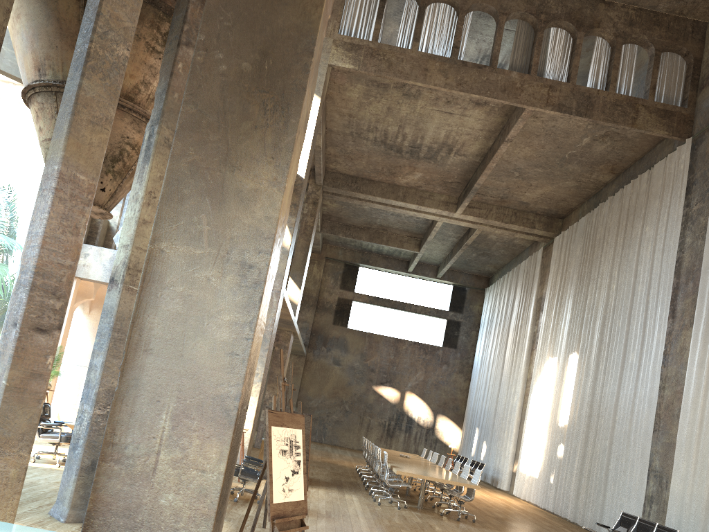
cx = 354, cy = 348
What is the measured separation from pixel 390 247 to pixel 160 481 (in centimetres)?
2148

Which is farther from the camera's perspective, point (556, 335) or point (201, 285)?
point (556, 335)

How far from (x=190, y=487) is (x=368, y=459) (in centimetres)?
1124

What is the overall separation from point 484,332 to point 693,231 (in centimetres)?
1552

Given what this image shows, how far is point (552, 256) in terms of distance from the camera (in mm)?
20315

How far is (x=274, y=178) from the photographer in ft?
18.3

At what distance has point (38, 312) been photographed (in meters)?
4.67

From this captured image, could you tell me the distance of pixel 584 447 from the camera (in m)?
15.0

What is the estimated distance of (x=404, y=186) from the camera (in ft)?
66.6

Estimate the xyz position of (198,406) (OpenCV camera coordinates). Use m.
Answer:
(-1.37, 0.51, 5.33)

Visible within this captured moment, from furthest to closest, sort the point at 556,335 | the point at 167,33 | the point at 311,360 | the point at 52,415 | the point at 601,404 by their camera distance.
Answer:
the point at 52,415 > the point at 311,360 > the point at 556,335 > the point at 601,404 > the point at 167,33

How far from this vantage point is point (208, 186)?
5528 millimetres

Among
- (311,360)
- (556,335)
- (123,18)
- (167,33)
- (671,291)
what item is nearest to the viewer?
(123,18)

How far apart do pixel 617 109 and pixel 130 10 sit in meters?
11.3

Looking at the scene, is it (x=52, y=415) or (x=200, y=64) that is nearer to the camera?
(x=200, y=64)

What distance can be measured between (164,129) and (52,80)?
1.98 m

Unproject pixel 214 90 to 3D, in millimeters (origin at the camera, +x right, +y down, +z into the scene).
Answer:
(-1289, -2381, 5620)

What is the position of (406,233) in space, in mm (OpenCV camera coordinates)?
(2165, -4769, 25195)

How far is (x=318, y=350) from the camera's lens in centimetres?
2914

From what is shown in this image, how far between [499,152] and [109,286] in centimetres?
1164

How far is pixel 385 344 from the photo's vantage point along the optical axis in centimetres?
2932

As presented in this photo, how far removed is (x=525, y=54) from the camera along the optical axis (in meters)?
13.5
